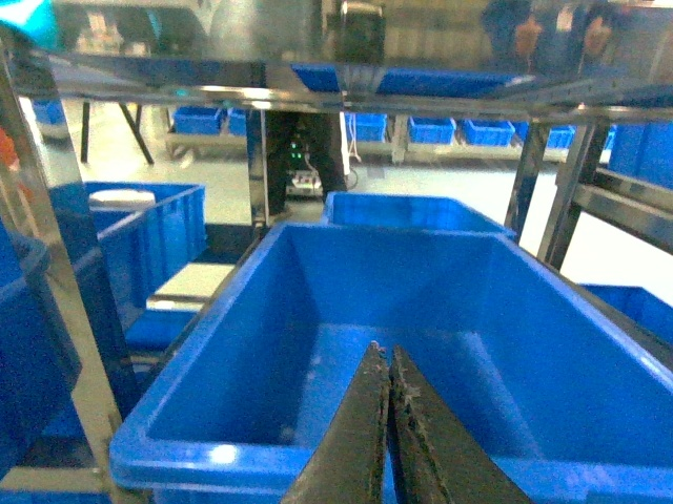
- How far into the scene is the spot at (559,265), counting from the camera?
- Approximately 42.2 inches.
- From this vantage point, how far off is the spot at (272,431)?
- Approximately 18.6 inches.
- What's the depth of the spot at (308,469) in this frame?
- Approximately 2.5 inches.
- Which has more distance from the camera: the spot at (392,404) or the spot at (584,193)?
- The spot at (584,193).
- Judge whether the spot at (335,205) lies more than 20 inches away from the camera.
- Yes.
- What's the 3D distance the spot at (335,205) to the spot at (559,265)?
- Approximately 23.2 inches.
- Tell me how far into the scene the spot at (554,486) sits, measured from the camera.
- Approximately 8.0 inches.
